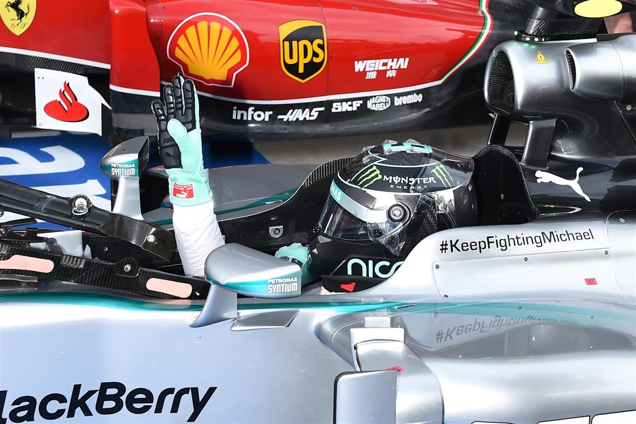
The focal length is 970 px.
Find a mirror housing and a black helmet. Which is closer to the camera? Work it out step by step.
Mirror housing: pixel (251, 273), depth: about 150.0 cm
Black helmet: pixel (388, 211), depth: about 179.5 cm
Depths: 150.0 < 179.5
Closer to the camera: mirror housing
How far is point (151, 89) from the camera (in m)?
2.690
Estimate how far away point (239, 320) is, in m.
1.652
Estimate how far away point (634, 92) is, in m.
1.829
